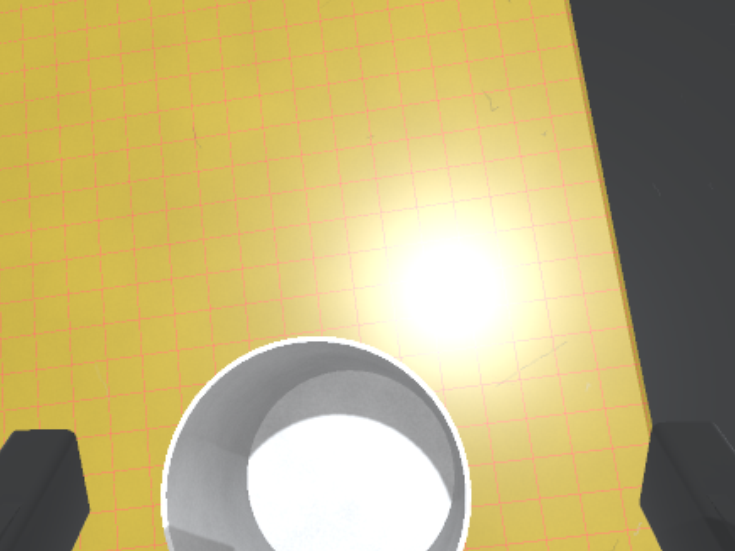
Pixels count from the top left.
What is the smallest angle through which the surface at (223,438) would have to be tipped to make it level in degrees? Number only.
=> 89
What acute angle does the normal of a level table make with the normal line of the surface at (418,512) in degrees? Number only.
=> 0
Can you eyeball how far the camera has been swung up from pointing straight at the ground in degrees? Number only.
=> 12
